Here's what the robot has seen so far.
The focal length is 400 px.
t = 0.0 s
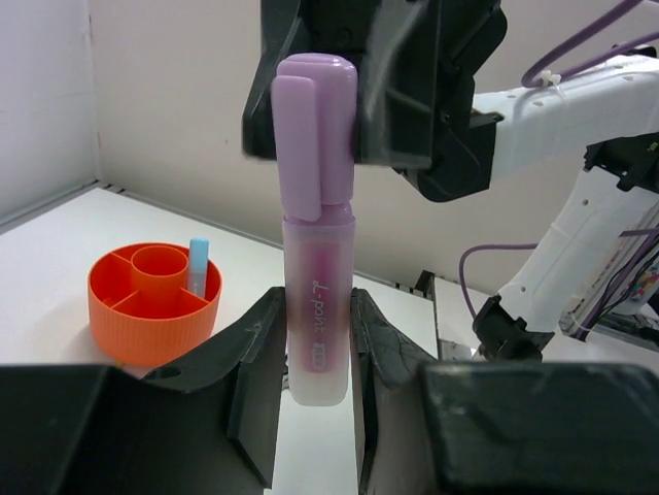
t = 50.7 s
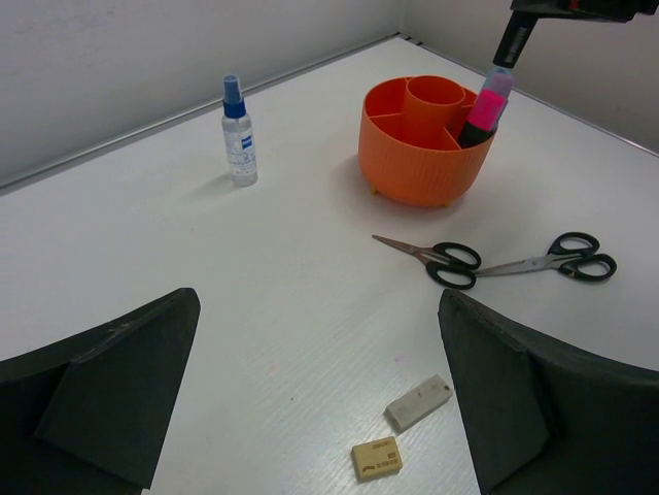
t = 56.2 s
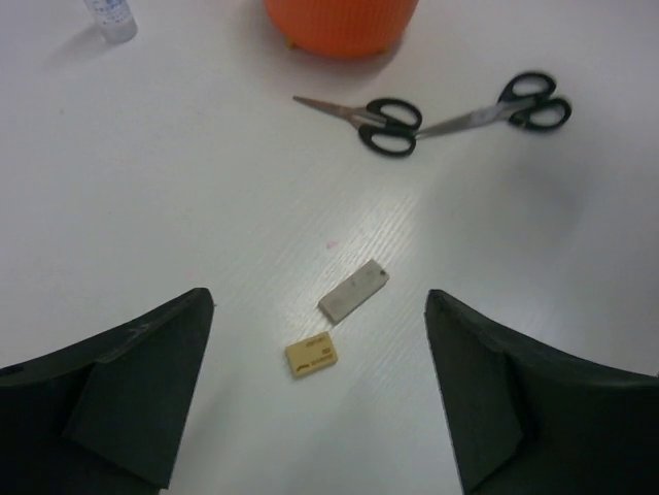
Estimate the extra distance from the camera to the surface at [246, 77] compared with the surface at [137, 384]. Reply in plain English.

From the viewpoint, the surface at [246, 77] is farther than the surface at [137, 384] by approximately 26.7 cm.

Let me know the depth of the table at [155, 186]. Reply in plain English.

The camera sees the table at [155, 186] at a depth of 32.0 cm.

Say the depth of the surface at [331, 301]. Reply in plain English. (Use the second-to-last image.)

The surface at [331, 301] is at a depth of 38.6 cm.

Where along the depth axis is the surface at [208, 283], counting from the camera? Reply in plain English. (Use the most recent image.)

Relative to the camera, the surface at [208, 283] sits at a depth of 29.9 cm.

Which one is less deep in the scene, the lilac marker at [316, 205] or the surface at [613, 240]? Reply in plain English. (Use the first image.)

Of the lilac marker at [316, 205] and the surface at [613, 240], nearest the camera position is the lilac marker at [316, 205].

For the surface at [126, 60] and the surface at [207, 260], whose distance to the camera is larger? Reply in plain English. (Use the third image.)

Seen from the camera, of the surface at [126, 60] and the surface at [207, 260] the further one is the surface at [126, 60].

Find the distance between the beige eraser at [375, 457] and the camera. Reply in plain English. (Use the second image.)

The camera's distance to the beige eraser at [375, 457] comes out to 28.9 cm.

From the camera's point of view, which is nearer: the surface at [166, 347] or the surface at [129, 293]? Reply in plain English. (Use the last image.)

Checking the surface at [166, 347] against the surface at [129, 293], the one with less depth is the surface at [166, 347].

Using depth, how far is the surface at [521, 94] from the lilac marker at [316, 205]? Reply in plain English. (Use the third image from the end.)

The actual distance between the surface at [521, 94] and the lilac marker at [316, 205] is close to 26.6 cm.

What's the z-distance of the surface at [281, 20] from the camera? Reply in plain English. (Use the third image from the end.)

The estimated depth of the surface at [281, 20] from the camera is 14.5 cm.

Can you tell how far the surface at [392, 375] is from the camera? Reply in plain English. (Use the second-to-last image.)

The camera sees the surface at [392, 375] at a depth of 34.2 cm.

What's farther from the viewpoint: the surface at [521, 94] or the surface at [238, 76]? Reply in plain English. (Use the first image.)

Between the surface at [521, 94] and the surface at [238, 76], the more distant from the lens is the surface at [238, 76].

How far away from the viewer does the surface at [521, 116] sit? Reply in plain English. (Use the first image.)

The surface at [521, 116] is at a depth of 29.3 cm.

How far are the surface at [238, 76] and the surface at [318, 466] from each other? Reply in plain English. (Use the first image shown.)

The direct distance between the surface at [238, 76] and the surface at [318, 466] works out to 64.1 cm.

